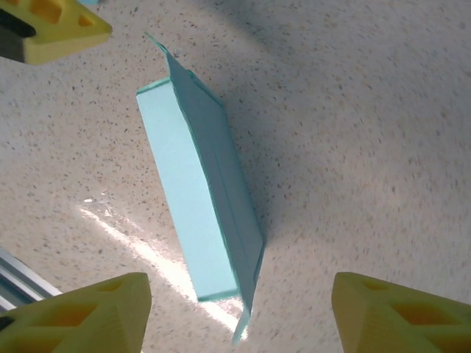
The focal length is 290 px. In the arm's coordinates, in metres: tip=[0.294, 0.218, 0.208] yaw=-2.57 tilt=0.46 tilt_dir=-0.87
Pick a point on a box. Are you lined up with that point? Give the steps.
Box: pixel (195, 191)
Spot straight below the gripper: (252, 218)
Offset right in the image ≈ -0.036 m
Offset up in the image ≈ 0.027 m
Image right, in the arm's axes = (cos(yaw), sin(yaw)) = (cos(-2.57), sin(-2.57)) = (-0.841, -0.541)
Image up, in the arm's axes = (-sin(yaw), cos(yaw)) = (0.541, -0.841)
Move = offset right × image right + offset up × image up = -0.036 × (-0.841, -0.541) + 0.027 × (0.541, -0.841) = (0.045, -0.003) m
New position = tip + move = (0.294, 0.218) + (0.045, -0.003) = (0.339, 0.215) m
Length of the move = √(0.045² + (-0.003)²) = 0.045 m
Lined up (within 0.02 m)? 0.045 ≥ 0.02, so no
